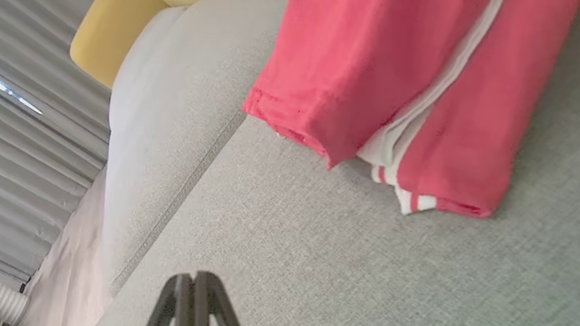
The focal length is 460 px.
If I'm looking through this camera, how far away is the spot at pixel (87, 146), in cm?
Close to 350.5 centimeters.
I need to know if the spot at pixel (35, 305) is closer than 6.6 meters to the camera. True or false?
true
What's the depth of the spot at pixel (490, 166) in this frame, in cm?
I'd say 17.7 centimeters.
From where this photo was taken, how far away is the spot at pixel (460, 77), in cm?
19.7 centimeters or so.
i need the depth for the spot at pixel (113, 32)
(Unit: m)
2.571 meters from the camera.
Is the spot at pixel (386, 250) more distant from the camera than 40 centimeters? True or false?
false
